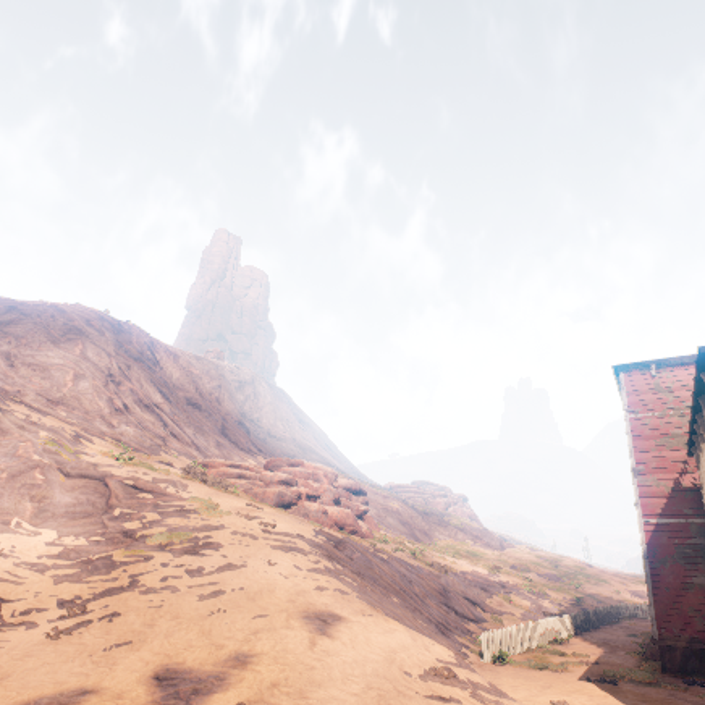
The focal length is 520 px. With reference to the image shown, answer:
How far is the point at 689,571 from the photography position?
56.7 ft

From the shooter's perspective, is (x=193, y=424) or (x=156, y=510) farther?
(x=193, y=424)

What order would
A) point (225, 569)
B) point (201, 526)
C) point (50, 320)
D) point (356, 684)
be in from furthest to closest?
point (50, 320) > point (201, 526) > point (225, 569) > point (356, 684)

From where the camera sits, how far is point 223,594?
13440 mm

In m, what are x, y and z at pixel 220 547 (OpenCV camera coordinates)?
(-4.18, 6.29, 16.61)

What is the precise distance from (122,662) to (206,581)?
4.11 metres

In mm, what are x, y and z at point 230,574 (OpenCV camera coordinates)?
(-3434, 6367, 14714)

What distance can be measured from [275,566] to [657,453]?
48.0ft

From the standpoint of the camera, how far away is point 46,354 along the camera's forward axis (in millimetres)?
36656

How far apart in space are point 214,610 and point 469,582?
2316cm

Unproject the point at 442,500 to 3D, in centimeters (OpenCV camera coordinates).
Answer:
(1212, 2001, 6802)

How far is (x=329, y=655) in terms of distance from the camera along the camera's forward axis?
35.1ft

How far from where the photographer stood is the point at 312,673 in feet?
32.3

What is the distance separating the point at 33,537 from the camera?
1676 centimetres

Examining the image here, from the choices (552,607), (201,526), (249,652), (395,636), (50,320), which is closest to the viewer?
(249,652)

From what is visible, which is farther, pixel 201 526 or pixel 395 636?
pixel 201 526

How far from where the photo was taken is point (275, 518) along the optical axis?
21.3 meters

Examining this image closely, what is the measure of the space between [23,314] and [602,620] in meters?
45.6

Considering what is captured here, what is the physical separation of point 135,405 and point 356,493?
17550mm

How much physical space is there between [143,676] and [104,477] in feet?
43.2

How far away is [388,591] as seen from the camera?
1933cm

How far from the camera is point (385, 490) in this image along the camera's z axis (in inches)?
2579

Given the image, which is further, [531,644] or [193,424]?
[193,424]
